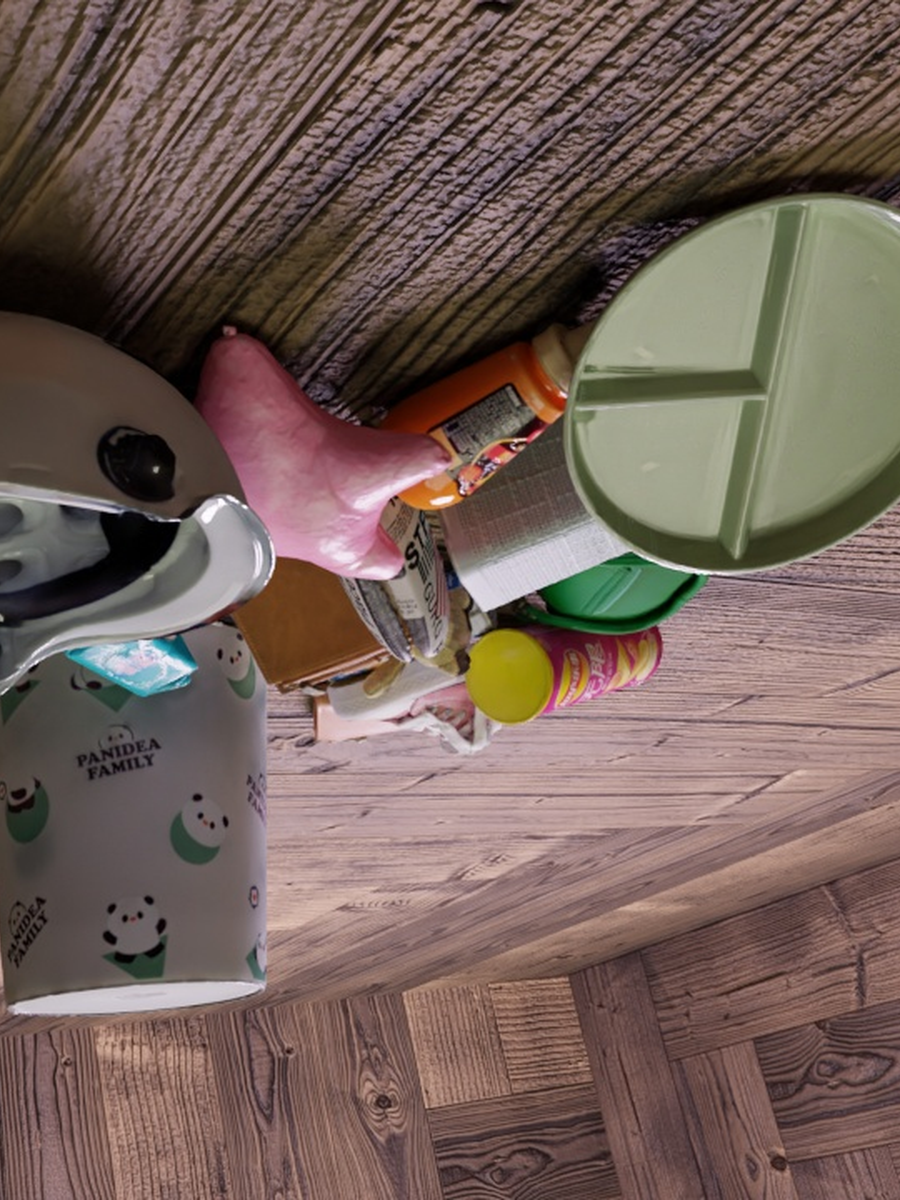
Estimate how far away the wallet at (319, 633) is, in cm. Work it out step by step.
Opposite edges: (278, 559), (349, 674)
Real size across the line of sight ≈ 9.2 cm
Size in the image = √((349 - 278)² + (674 - 559)²) = 135 px
Focal length ≈ 1530 px
Distance from the camera = focal length × real size / size in the image = 1530 × 9.2 / 135 = 104.3 cm
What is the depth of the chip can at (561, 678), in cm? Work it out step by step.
Opposite edges: (465, 681), (661, 659)
Real size across the line of sight ≈ 15.5 cm
Size in the image = √((661 - 465)² + (681 - 659)²) = 197 px
Distance from the camera = focal length × real size / size in the image = 1530 × 15.5 / 197 = 120.4 cm
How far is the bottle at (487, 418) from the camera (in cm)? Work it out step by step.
Opposite edges: (387, 429), (593, 325)
Real size across the line of sight ≈ 13.0 cm
Size in the image = √((593 - 387)² + (429 - 325)²) = 231 px
Distance from the camera = focal length × real size / size in the image = 1530 × 13.0 / 231 = 86.1 cm
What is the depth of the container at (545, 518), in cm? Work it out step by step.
Opposite edges: (454, 574), (584, 502)
Real size across the line of sight ≈ 9.3 cm
Size in the image = √((584 - 454)² + (574 - 502)²) = 149 px
Distance from the camera = focal length × real size / size in the image = 1530 × 9.3 / 149 = 95.5 cm
